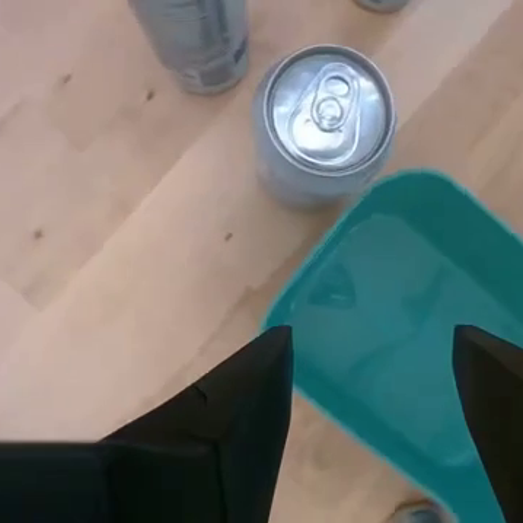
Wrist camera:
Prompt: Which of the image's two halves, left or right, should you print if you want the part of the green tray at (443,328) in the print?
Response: Right

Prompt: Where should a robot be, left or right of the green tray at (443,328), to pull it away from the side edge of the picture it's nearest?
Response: Left

